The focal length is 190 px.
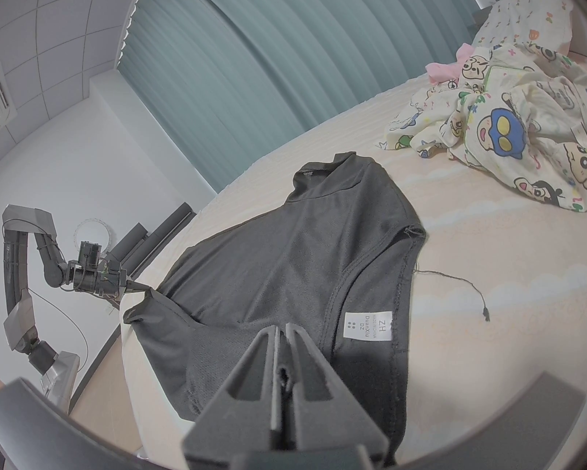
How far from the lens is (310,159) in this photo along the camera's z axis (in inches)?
20.66

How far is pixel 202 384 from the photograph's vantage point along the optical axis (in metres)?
0.13

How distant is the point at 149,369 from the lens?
192mm

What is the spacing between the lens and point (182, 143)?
6.937 feet

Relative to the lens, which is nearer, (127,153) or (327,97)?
(327,97)

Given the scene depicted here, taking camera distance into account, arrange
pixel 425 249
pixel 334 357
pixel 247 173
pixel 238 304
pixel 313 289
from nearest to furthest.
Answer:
pixel 334 357
pixel 425 249
pixel 313 289
pixel 238 304
pixel 247 173

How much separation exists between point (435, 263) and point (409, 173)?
0.459 feet

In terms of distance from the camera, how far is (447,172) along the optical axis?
0.17 metres

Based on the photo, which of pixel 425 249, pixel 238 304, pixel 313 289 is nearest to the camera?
pixel 425 249

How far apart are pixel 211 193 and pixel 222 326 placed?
2.68 meters

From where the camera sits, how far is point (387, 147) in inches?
11.23

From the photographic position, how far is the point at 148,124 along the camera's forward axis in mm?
1846

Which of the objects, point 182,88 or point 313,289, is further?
point 182,88

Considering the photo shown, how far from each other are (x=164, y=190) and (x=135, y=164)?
522 millimetres

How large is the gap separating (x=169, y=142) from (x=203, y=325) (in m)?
2.80

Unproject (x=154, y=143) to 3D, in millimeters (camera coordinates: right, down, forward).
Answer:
(-1816, -1204, 1930)

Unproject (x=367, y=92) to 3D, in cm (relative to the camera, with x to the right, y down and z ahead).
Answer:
(55.3, -101.7, 111.8)

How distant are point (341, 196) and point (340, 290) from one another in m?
0.15

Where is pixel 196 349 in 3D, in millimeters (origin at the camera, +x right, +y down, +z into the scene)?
(-101, 124, 168)

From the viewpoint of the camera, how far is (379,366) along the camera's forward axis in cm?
9.3

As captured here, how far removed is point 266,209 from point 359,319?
0.33 meters

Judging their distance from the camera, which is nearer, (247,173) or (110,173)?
(247,173)

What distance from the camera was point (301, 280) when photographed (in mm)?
185
